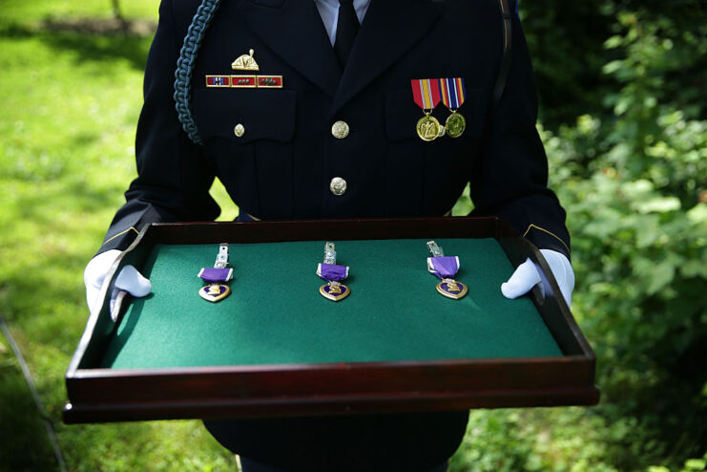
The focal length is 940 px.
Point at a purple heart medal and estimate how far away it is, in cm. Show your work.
Pixel: (446, 272)
Opposite edges: (429, 241), (458, 299)
Apparent size = √((458 - 429)² + (299 - 241)²) = 65 px
Real size ≈ 7.3 cm
Distance = focal length × real size / apparent size = 940 × 7.3 / 65 = 105.6 cm
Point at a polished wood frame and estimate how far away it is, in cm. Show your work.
Pixel: (331, 378)
Opposite edges: (72, 359), (583, 336)
Apparent size = √((583 - 72)² + (359 - 336)²) = 512 px
Real size ≈ 49.3 cm
Distance = focal length × real size / apparent size = 940 × 49.3 / 512 = 90.5 cm
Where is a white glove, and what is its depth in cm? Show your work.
Pixel: (533, 276)
Opposite edges: (501, 285), (571, 269)
Apparent size = √((571 - 501)² + (285 - 269)²) = 72 px
Real size ≈ 7.9 cm
Distance = focal length × real size / apparent size = 940 × 7.9 / 72 = 103.1 cm
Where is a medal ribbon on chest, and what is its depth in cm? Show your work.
Pixel: (427, 104)
Opposite edges: (425, 78), (430, 140)
Apparent size = √((430 - 425)² + (140 - 78)²) = 62 px
Real size ≈ 8.0 cm
Distance = focal length × real size / apparent size = 940 × 8.0 / 62 = 121.3 cm
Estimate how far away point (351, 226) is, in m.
1.15
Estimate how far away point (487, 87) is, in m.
1.23
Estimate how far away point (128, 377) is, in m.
0.89
